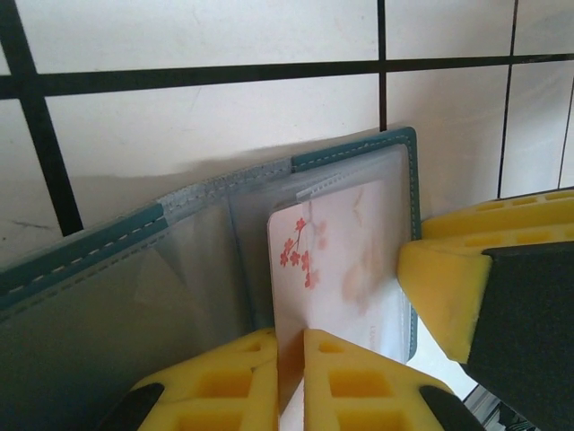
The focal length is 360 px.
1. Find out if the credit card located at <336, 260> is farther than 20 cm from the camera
No.
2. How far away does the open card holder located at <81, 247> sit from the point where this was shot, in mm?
70
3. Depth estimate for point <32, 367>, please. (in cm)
6.7
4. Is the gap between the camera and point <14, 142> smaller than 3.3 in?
Yes.
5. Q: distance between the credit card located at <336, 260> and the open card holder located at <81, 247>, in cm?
6.9
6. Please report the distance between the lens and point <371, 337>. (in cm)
13.0
